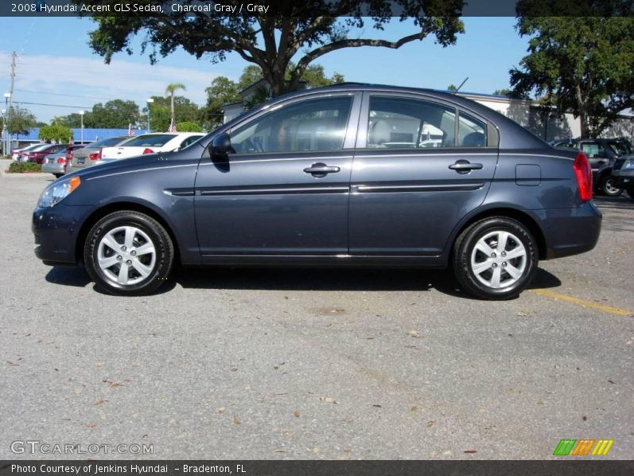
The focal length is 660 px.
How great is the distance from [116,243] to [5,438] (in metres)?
2.68

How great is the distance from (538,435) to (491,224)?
260 cm

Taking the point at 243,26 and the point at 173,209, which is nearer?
the point at 173,209

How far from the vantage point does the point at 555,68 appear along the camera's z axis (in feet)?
118

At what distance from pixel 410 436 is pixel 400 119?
3.21m

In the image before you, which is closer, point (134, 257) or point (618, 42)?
point (134, 257)

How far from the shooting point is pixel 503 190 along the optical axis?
18.5ft

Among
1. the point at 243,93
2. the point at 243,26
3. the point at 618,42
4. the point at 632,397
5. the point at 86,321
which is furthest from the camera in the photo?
the point at 243,93

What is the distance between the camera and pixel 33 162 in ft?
114

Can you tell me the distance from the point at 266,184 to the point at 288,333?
54.1 inches

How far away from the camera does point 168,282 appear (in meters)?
6.31

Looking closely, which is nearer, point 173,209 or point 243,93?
point 173,209

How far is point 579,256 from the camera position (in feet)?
26.2

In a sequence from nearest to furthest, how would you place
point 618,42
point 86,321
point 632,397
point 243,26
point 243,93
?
point 632,397 < point 86,321 < point 243,26 < point 618,42 < point 243,93

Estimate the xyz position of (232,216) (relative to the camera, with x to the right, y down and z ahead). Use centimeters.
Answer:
(-71, -18, 561)

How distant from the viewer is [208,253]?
225 inches

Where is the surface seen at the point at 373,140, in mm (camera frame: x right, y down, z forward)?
(486, -839, 5718)

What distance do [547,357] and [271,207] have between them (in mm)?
2472

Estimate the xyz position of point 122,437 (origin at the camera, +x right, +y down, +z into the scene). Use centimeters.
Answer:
(-94, 97, 323)

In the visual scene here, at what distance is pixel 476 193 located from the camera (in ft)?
18.4

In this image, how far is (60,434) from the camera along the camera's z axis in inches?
128

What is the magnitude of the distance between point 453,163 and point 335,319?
5.47ft

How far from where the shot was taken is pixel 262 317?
17.2 ft
